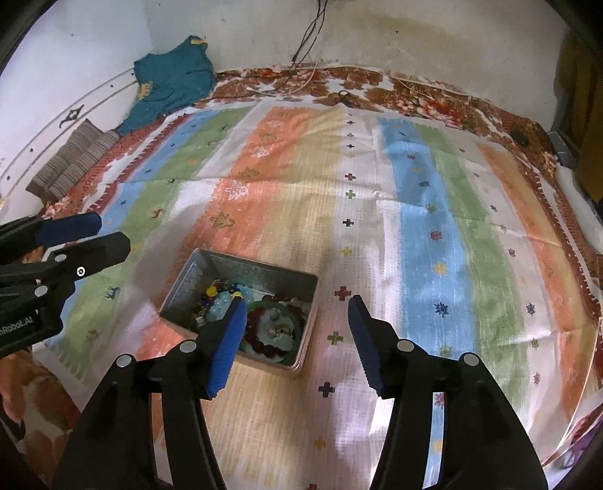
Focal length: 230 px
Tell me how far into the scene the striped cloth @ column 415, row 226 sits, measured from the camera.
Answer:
Roughly 326 mm.
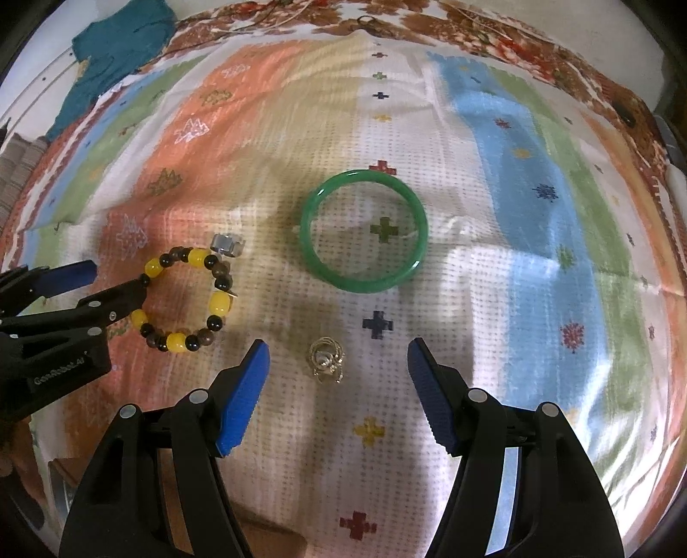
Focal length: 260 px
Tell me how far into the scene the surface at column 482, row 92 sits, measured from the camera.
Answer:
Roughly 237 mm.
